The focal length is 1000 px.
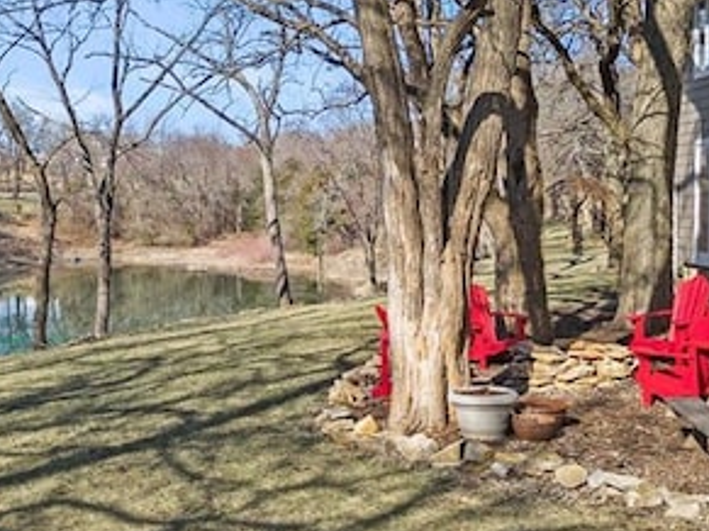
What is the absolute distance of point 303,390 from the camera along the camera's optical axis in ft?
28.0

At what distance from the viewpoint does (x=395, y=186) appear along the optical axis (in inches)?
267

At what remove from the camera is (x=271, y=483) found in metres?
5.86

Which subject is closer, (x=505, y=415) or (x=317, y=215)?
(x=505, y=415)

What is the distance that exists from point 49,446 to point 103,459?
683 millimetres

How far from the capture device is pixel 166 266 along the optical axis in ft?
147

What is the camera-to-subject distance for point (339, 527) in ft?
16.6

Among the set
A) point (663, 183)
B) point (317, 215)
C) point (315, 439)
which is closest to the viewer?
point (315, 439)

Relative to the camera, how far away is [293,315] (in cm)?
1625

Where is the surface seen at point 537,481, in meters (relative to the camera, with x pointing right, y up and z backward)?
(1.02, -1.22, -5.71)

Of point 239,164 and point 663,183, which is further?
point 239,164

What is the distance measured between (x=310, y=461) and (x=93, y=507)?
143cm

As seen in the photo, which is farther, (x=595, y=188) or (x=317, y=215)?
(x=317, y=215)

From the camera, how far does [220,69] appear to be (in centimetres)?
1602

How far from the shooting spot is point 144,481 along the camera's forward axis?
6.05 meters

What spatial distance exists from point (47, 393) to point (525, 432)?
518 centimetres

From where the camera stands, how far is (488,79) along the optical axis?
7.01 metres

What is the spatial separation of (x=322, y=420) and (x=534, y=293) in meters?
3.27

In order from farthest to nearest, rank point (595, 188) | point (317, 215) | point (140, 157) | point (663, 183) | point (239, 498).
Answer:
1. point (140, 157)
2. point (317, 215)
3. point (595, 188)
4. point (663, 183)
5. point (239, 498)

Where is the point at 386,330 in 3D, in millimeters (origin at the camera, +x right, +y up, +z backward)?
(225, -478, -7395)

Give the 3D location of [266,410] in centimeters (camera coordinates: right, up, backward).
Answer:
(-70, -115, -787)

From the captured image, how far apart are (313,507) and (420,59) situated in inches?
179

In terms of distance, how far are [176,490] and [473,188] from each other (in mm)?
2844
